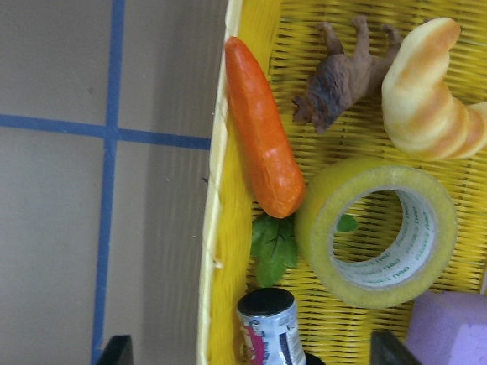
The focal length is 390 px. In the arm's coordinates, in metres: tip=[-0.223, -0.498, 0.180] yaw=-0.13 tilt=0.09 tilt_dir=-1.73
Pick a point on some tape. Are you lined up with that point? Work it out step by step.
Tape: pixel (390, 278)
Where the gripper would land: (236, 243)
Gap right in the picture ≈ 0.119 m
Gap up in the picture ≈ -0.030 m
Picture right, in the arm's axes = (cos(yaw), sin(yaw)) = (cos(-0.13), sin(-0.13)) = (0.992, -0.130)
Picture up, in the arm's axes = (-sin(yaw), cos(yaw)) = (0.130, 0.992)
Move = gap right · picture right + gap up · picture up = 0.119 · (0.992, -0.130) + (-0.030) · (0.130, 0.992) = (0.114, -0.045) m
New position = tip + move = (-0.223, -0.498) + (0.114, -0.045) = (-0.109, -0.543) m
Distance to move = √(0.114² + (-0.045)²) = 0.123 m
Lined up (within 0.02 m)? 0.123 ≥ 0.02, so no
